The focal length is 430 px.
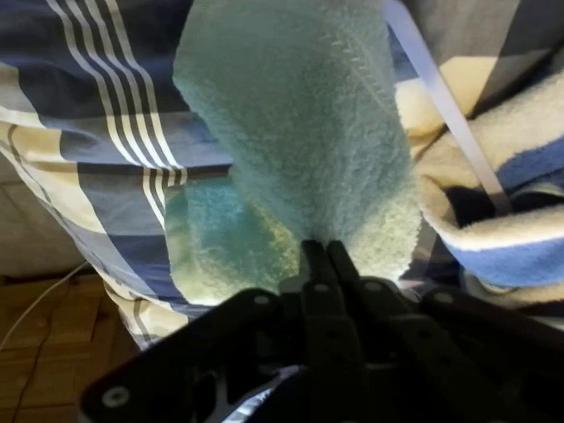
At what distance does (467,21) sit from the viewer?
0.815 feet

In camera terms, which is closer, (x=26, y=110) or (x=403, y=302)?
(x=403, y=302)

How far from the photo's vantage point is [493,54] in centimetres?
27.0

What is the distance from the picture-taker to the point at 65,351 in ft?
4.648

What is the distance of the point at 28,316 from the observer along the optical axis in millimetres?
1526

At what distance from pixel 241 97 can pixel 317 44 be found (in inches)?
1.31

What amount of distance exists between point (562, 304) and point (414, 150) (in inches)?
7.42

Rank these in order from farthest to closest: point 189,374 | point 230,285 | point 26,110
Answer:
point 26,110, point 230,285, point 189,374

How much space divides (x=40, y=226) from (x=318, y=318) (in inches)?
63.80

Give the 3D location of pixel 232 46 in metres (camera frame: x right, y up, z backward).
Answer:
(-0.019, 0.063, -0.165)

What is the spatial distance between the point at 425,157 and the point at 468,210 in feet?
0.186

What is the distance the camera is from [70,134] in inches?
12.31

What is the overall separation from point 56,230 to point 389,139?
158.1 cm

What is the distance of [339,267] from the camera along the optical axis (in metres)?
0.144

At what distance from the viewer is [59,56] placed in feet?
0.843

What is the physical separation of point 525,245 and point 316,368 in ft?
0.923

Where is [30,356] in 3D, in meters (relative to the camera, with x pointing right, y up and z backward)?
(-0.868, -0.502, -1.420)

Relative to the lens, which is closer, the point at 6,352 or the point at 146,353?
the point at 146,353

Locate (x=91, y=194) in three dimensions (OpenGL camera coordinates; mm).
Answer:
(-169, 15, -369)

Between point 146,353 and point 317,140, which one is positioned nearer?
point 146,353

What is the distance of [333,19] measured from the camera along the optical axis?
0.515 feet

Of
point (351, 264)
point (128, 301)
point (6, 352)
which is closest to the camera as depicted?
point (351, 264)

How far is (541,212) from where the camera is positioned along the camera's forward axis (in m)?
0.306
